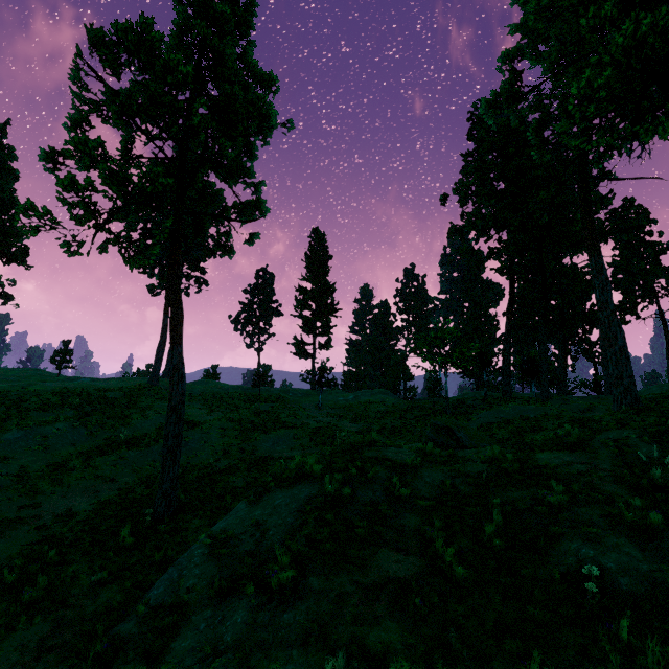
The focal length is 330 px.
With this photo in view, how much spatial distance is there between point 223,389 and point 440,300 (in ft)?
167

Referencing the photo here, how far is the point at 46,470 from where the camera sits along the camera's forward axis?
1602 cm

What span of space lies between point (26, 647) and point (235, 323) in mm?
53244

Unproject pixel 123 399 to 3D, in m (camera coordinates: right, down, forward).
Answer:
(-17.34, 5.38, 27.53)

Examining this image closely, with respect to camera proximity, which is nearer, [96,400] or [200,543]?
[200,543]

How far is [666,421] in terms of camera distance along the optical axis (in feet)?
36.1

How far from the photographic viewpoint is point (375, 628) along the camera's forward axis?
4.54 metres

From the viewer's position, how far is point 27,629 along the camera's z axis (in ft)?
22.2

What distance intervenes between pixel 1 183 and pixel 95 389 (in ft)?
82.1

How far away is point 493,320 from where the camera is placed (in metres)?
63.5

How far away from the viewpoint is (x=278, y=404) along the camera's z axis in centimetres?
3250

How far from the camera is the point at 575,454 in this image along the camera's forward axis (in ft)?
33.7

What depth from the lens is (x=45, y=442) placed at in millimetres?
18531

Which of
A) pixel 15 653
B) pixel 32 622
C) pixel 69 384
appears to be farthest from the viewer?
pixel 69 384

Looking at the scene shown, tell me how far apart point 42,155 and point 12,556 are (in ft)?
44.9

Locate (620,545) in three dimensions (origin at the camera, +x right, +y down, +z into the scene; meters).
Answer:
(4.78, 3.52, 5.59)

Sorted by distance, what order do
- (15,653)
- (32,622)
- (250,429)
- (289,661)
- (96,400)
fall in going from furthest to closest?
(96,400) > (250,429) > (32,622) > (15,653) > (289,661)

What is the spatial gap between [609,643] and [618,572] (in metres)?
1.37

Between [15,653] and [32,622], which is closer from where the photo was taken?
[15,653]

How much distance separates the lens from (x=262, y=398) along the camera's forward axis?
3528cm

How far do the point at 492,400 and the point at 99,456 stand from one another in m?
28.2

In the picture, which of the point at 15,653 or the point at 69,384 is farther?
the point at 69,384

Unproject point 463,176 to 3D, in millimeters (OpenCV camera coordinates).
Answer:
(14786, -18139, 38312)
